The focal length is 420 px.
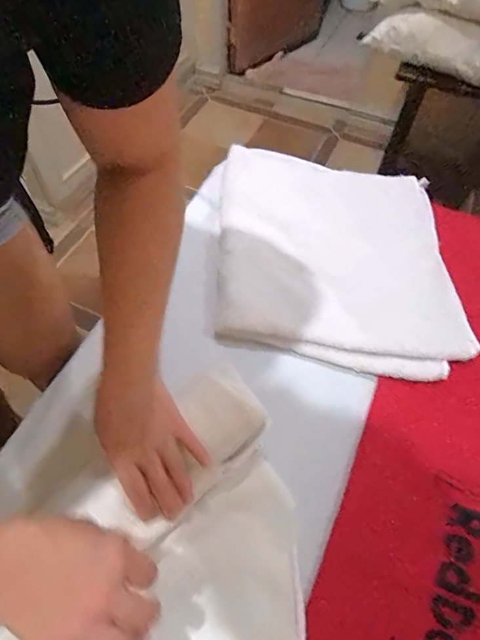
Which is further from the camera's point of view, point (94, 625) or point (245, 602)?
point (245, 602)

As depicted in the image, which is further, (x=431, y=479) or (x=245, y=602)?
(x=431, y=479)

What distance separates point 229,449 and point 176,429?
0.062 m

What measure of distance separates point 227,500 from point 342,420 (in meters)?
0.182

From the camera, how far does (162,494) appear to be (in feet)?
1.349

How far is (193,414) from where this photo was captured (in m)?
0.435

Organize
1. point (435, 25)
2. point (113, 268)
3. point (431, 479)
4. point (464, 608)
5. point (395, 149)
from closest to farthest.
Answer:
point (113, 268)
point (464, 608)
point (431, 479)
point (435, 25)
point (395, 149)

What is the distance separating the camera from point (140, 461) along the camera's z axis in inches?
15.74

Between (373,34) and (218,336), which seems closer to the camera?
(218,336)

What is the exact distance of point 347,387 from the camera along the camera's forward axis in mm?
558

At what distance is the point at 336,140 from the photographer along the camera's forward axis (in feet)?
5.693

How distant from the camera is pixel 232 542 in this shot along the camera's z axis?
44.6 cm

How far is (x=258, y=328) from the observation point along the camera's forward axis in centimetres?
57.3

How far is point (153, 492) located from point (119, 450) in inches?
2.13

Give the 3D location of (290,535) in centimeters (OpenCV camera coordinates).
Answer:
(5.4, 23.4, 46.2)

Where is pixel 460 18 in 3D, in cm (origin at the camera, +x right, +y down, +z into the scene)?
(51.5, -70.5, 96.7)

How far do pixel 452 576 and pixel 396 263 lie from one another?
16.18 inches

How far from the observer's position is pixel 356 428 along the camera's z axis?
0.550 meters

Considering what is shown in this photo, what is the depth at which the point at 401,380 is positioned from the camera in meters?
0.565

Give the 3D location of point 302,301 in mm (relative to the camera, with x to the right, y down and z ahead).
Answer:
(87, -27, 581)

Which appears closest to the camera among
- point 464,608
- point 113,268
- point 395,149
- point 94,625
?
point 94,625

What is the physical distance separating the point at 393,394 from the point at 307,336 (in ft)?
0.447

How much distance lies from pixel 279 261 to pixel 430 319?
0.230 m
